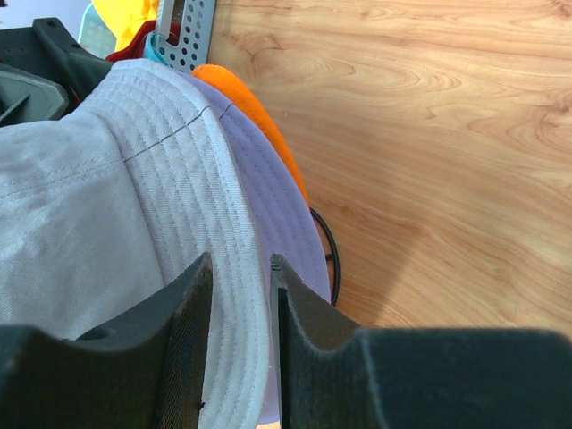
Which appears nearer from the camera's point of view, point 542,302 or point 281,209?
point 281,209

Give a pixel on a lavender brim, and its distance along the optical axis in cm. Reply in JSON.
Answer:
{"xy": [281, 193], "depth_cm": 19.3}

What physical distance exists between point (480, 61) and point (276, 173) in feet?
0.595

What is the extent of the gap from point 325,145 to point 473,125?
122 mm

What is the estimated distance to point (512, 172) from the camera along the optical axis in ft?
0.820

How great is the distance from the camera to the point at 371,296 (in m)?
0.298

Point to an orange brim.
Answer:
(258, 115)

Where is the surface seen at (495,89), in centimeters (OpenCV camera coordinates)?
(13.9, -8.3, 26.4)

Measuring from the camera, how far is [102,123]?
7.40 inches

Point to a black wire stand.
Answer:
[331, 255]

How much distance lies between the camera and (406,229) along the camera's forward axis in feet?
0.949

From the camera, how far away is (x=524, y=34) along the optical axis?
0.258 m

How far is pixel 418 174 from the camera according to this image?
289 mm

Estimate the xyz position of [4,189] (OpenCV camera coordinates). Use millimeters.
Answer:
(-119, -10, 154)

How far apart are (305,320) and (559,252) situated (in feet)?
0.686

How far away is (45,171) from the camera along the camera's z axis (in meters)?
0.163

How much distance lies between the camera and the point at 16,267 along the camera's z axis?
0.466 ft

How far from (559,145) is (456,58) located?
0.311 feet

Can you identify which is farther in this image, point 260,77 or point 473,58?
point 260,77

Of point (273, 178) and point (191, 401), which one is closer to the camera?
point (191, 401)
